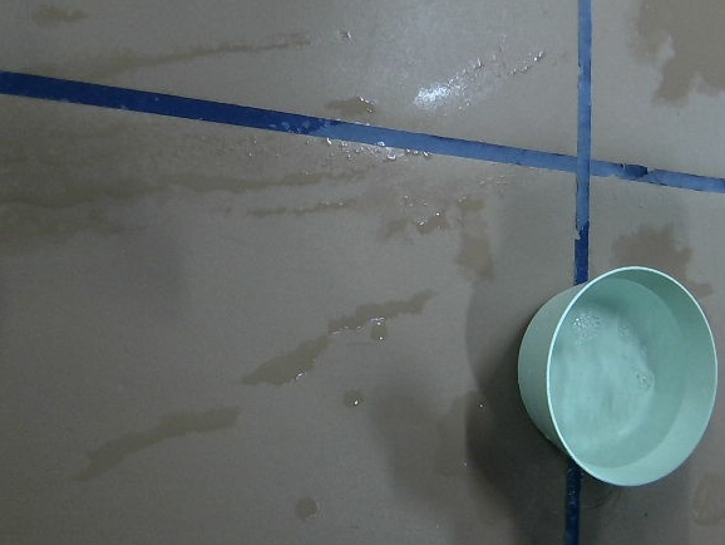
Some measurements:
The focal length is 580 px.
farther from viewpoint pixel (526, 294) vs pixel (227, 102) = pixel (526, 294)
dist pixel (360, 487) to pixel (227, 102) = 20.9 cm
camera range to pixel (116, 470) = 27.0 cm
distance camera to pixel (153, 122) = 28.0 cm
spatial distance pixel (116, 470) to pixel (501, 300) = 21.9 cm
